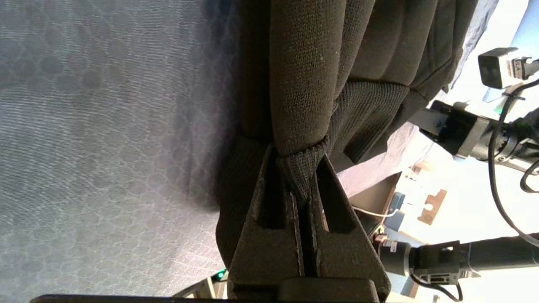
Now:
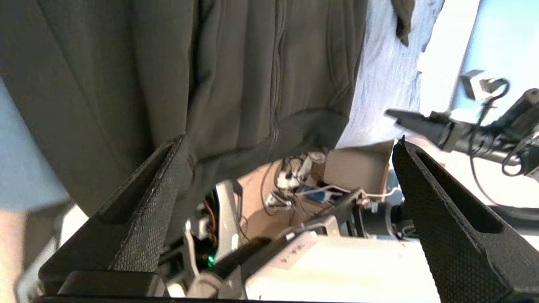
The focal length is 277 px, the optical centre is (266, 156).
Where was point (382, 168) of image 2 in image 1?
[388, 189]
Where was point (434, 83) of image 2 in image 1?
hidden
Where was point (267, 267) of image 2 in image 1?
out of view
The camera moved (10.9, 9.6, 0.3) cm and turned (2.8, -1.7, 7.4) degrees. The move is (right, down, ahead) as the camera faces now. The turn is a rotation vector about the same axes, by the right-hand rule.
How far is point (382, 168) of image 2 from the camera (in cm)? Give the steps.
In image 1: (388, 189)
Lens distortion: small
With the camera's turn undone = (388, 189) rotated by (-2.8, 1.7, -7.4) degrees = (403, 186)
Parallax in x = 403 − 382 = 21 px
Pixels from centre = 403 − 266 = 137 px
Depth = (focal length × move right − pixels from centre × move ahead) ÷ parallax = (277 × 10.9 − 137 × 0.3) ÷ 21 = (3019.3 − 41.1) ÷ 21 = 2978.2 ÷ 21 = 141.8 cm
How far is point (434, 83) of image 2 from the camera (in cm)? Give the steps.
In image 1: hidden, so can't triangulate
Depth by eye ≈ 122.3 cm
